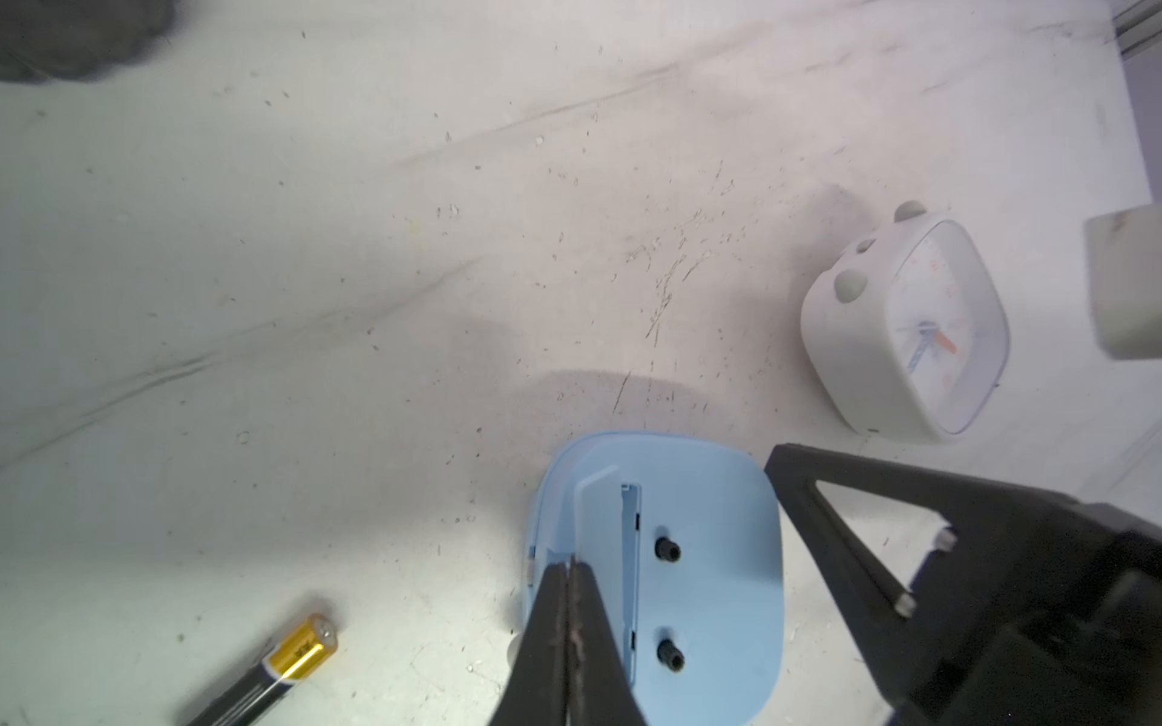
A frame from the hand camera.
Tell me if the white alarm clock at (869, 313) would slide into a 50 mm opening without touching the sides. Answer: No.
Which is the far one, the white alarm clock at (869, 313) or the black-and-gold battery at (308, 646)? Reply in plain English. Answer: That would be the white alarm clock.
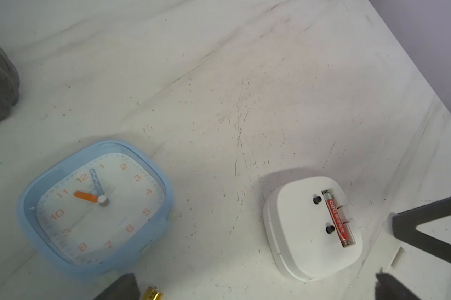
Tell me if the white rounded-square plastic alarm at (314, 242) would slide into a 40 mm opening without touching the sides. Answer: No.
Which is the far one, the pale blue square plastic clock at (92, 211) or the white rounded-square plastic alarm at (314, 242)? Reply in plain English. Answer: That would be the white rounded-square plastic alarm.
